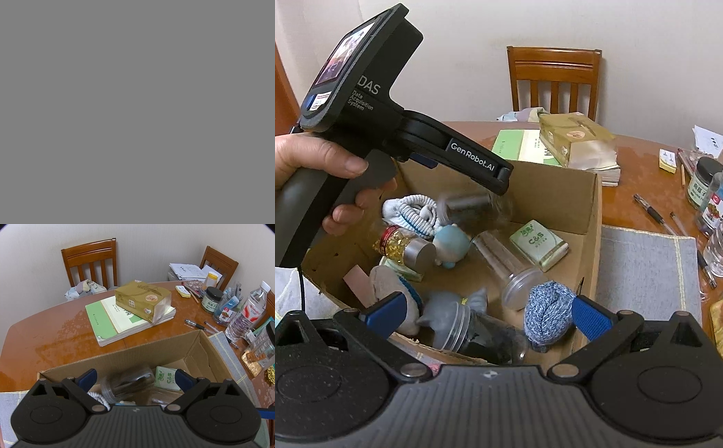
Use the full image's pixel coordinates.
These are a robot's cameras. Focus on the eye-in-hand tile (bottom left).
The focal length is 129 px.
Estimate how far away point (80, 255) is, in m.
0.664
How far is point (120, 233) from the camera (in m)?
0.675
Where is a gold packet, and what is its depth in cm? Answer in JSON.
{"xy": [142, 300], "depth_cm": 29.4}
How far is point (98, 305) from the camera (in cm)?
37.4
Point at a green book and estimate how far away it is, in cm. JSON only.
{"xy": [106, 322], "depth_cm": 33.1}
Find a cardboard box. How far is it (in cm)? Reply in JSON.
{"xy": [154, 352], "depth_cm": 21.4}
